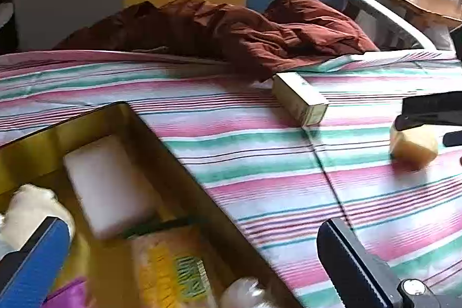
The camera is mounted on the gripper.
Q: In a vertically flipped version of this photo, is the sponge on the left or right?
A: right
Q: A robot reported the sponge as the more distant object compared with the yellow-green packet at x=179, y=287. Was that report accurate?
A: yes
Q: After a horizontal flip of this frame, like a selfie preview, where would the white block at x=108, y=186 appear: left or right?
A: right
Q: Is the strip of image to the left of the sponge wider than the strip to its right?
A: yes
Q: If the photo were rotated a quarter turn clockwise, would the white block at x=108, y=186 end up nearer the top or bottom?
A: top
